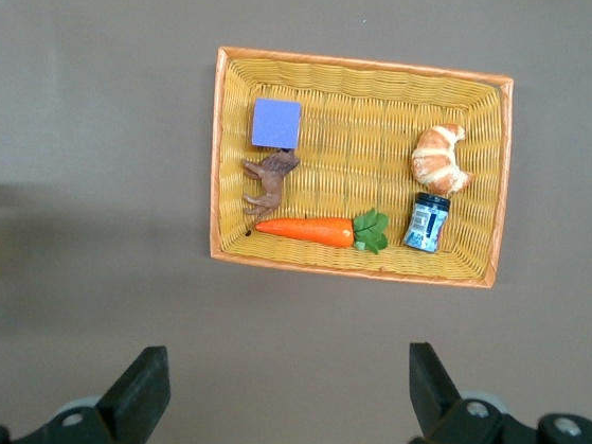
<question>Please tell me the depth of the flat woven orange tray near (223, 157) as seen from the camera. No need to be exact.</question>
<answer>About 22 inches.</answer>
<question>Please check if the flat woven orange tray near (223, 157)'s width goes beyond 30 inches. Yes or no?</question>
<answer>No.</answer>
